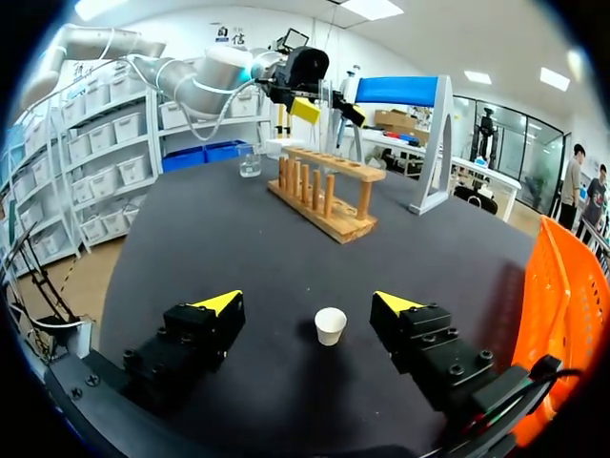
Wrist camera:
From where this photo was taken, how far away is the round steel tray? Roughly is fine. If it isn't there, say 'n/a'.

n/a

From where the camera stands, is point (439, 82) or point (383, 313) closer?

point (383, 313)

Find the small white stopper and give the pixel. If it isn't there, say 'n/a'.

(330, 324)

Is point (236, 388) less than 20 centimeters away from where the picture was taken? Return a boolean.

true

